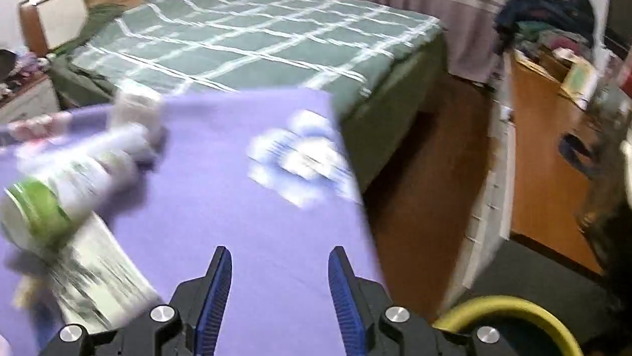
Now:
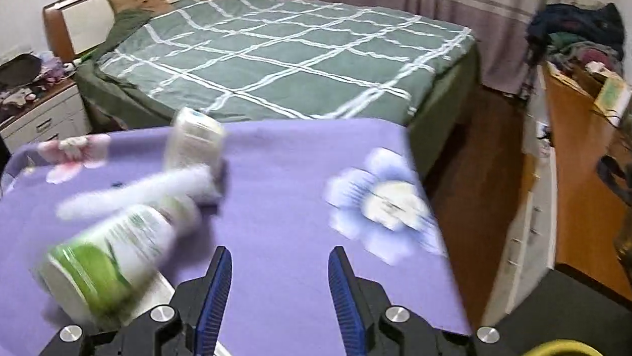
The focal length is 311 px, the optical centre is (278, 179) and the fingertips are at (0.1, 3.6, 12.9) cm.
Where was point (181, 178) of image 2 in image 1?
[121, 136]
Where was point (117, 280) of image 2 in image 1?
[57, 211]
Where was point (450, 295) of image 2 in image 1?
[360, 238]
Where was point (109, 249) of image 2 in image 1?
[52, 186]
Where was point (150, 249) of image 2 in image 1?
[87, 190]
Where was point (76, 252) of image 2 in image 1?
[26, 186]
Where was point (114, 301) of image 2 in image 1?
[55, 231]
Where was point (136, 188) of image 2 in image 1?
[82, 144]
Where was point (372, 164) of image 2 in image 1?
[294, 123]
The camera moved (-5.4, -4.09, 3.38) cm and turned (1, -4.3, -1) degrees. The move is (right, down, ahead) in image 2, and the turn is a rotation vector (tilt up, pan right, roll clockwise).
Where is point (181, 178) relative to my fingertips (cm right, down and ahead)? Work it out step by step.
Same point in image 1: (121, 136)
Lens distortion: too large to triangulate
Estimated depth ≈ 25.8 cm
Right of the camera ≈ -8.3 cm
Down from the camera ≈ -0.1 cm
From the fingertips = (right, down, depth) - fingertips = (-8.3, -0.1, 25.8) - (0.1, 3.6, 12.9) = (-8.4, -3.7, 12.9) cm
Is that point where the fingertips would close? no
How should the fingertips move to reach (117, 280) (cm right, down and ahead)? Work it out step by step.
Same point in image 1: (57, 211)
Lens distortion: too large to triangulate
Estimated depth ≈ 18.1 cm
Right of the camera ≈ -10.8 cm
Down from the camera ≈ 6.7 cm
From the fingertips = (right, down, depth) - fingertips = (-10.8, 6.7, 18.1) - (0.1, 3.6, 12.9) = (-10.9, 3.1, 5.2) cm
Is that point where the fingertips would close? no
